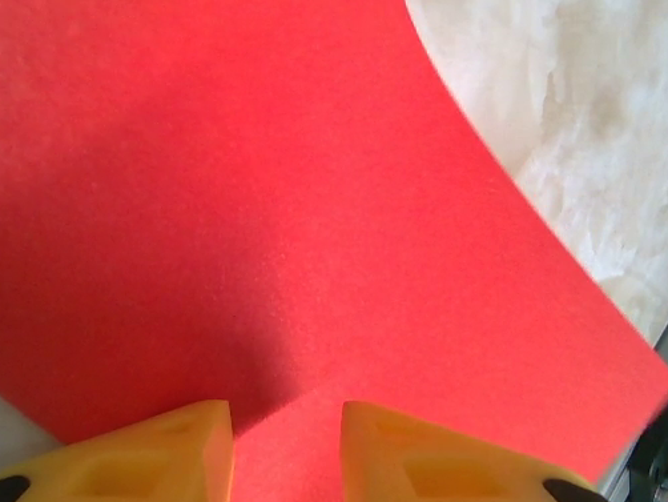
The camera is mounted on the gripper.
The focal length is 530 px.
the red paper seen at (177, 169) depth estimate (millimeters) ... 80
Fingers up or down in cam image for the red paper seen at (177, 169) ... up
TCP lateral offset to the red paper seen at (177, 169) (millimeters) ... left: 16
